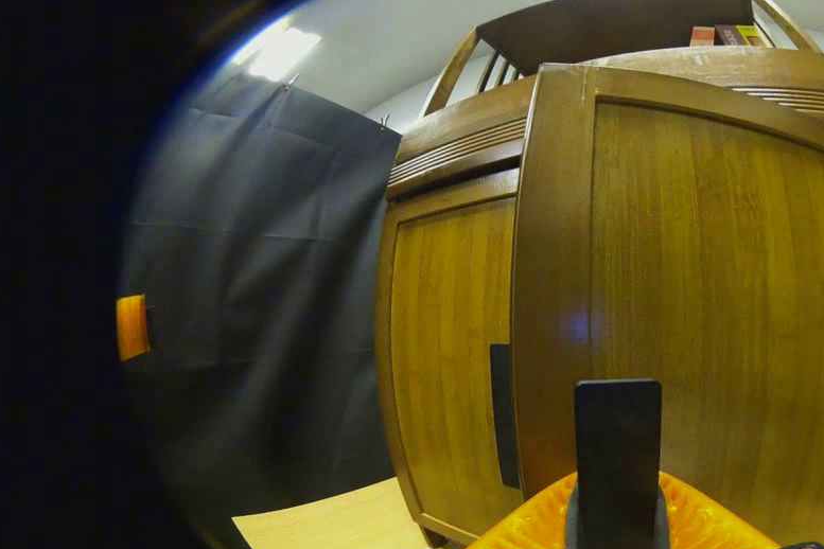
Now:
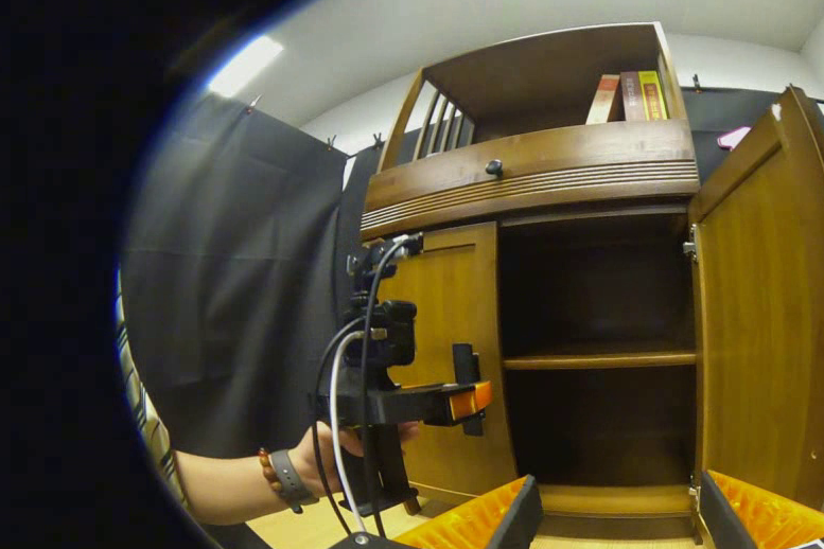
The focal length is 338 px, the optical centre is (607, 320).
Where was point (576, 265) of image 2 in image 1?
hidden
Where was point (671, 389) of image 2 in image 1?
hidden
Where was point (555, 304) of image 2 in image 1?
hidden
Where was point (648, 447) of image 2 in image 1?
hidden
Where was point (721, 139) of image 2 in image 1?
out of view
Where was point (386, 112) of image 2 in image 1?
hidden
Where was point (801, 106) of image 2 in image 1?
moved
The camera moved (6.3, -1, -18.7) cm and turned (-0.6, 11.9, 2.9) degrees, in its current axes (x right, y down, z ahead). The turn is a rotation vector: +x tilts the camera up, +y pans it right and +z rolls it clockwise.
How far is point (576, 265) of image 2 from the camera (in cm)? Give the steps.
Match in image 1: hidden, so can't triangulate
Estimated depth: about 85.2 cm
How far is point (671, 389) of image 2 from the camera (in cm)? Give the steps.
Match in image 1: hidden, so can't triangulate
Estimated depth: about 82.2 cm
